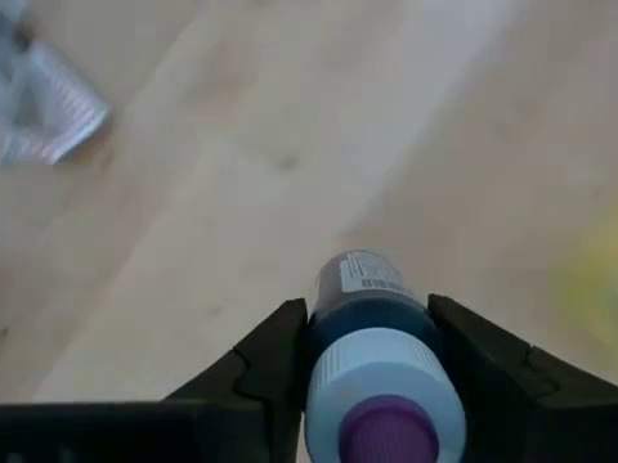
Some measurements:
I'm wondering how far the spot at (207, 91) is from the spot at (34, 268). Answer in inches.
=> 5.3
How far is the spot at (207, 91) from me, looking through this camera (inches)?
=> 9.1
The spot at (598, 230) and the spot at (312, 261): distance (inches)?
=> 6.4
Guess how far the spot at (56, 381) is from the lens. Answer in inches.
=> 9.0
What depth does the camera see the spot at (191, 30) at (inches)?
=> 9.1
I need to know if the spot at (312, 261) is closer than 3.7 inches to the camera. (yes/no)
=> No.
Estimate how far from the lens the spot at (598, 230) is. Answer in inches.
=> 9.0
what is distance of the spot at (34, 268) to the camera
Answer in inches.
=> 9.1
